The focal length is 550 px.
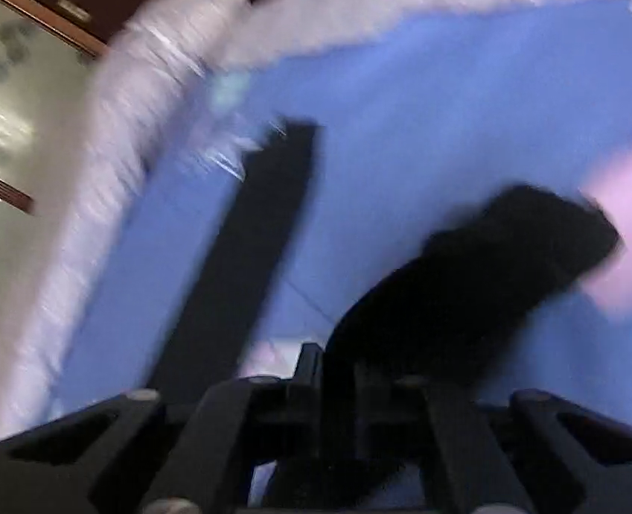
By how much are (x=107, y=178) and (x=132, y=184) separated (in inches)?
1.66

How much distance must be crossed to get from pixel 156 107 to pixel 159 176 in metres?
0.111

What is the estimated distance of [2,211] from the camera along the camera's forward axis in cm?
193.8

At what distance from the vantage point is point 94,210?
2.695 ft

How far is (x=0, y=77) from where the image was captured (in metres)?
1.788

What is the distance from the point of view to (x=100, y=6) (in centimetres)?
197.1

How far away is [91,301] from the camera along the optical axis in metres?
0.849

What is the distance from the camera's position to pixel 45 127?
1.918 m

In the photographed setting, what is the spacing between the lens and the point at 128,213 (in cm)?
84.8

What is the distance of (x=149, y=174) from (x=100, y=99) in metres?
0.154

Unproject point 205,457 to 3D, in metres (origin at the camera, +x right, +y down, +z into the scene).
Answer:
(-0.015, 0.028, 0.072)

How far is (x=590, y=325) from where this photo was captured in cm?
18.6

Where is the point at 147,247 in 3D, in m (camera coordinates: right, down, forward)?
(-0.224, -0.011, 0.714)

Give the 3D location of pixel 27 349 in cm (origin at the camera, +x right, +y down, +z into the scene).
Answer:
(-49.1, 16.0, 84.3)

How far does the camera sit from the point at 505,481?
64mm

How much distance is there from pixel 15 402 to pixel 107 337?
0.312m
